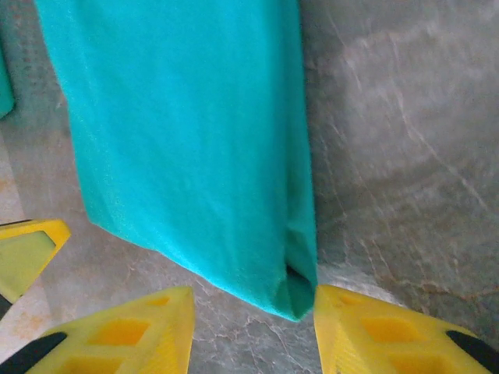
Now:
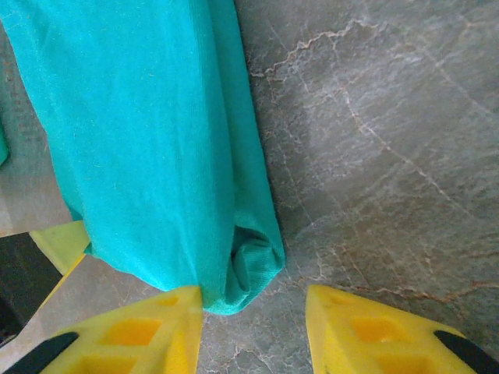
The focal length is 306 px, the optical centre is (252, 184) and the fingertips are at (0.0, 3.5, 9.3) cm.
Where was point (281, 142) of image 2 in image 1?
[324, 134]
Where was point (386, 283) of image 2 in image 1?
[410, 276]
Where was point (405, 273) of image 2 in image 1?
[431, 270]
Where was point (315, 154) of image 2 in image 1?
[358, 151]
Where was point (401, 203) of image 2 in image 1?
[438, 207]
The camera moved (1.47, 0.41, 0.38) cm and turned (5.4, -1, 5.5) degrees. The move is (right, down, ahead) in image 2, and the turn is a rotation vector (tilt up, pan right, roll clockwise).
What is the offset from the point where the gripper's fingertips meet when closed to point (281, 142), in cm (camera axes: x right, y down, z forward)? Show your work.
Match in image 1: (324, 134)
Lens distortion: small
Corrected for the turn = (324, 134) rotated by (-5.4, 1, -5.5) degrees = (325, 156)
Parallax in x = 325 − 281 = 44 px
Pixels from centre = 325 − 252 = 73 px
Depth = (focal length × move right − pixels from centre × move ahead) / parallax = (306 × 1.47 − 73 × 0.38) / 44 = (449.82 − 27.74) / 44 = 422.08 / 44 = 9.6 cm
Right of the camera = (x − centre x) × depth / focal length = (281 − 252) × 9.6 / 306 = 0.9 cm
Down from the camera = (y − centre y) × depth / focal length = (142 − 184) × 9.6 / 306 = -1.3 cm
Offset = (right, down, depth) − fingertips = (0.9, -1.3, 9.6) − (0.0, 3.5, 9.3) = (0.9, -4.8, 0.3) cm
If I closed now, would that point be between the fingertips? no
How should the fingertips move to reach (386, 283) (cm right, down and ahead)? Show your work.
Match in image 1: (410, 276)
Lens distortion: small
Corrected for the turn = (410, 276) rotated by (-5.4, 1, -5.5) degrees = (432, 293)
Parallax in x = 432 − 386 = 46 px
Pixels from centre = 432 − 252 = 180 px
Depth = (focal length × move right − pixels from centre × move ahead) / parallax = (306 × 1.47 − 180 × 0.38) / 46 = (449.82 − 68.4) / 46 = 381.42 / 46 = 8.3 cm
Right of the camera = (x − centre x) × depth / focal length = (386 − 252) × 8.3 / 306 = 3.6 cm
Down from the camera = (y − centre y) × depth / focal length = (283 − 184) × 8.3 / 306 = 2.7 cm
Offset = (right, down, depth) − fingertips = (3.6, 2.7, 8.3) − (0.0, 3.5, 9.3) = (3.6, -0.8, -1.0) cm
If I closed now, would that point be between the fingertips? maybe
